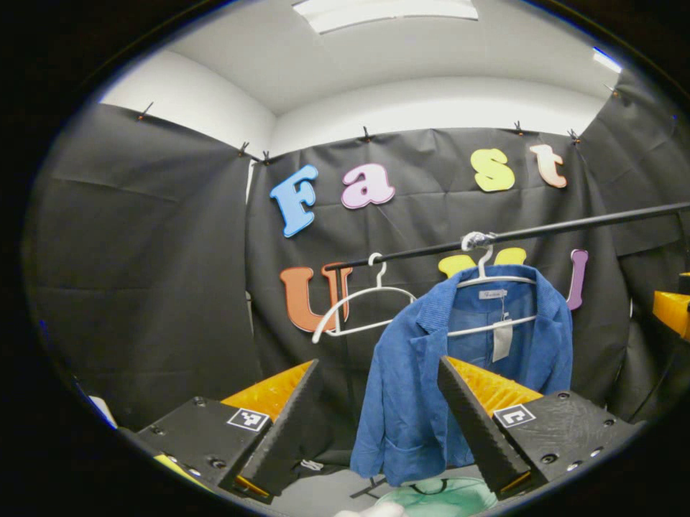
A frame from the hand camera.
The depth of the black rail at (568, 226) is 0.204 metres.
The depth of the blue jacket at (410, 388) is 0.309 metres.
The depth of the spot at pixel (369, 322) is 0.804 metres.
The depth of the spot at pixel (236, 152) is 0.952 metres.
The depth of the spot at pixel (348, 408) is 0.770 metres.
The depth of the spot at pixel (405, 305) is 0.781 metres.
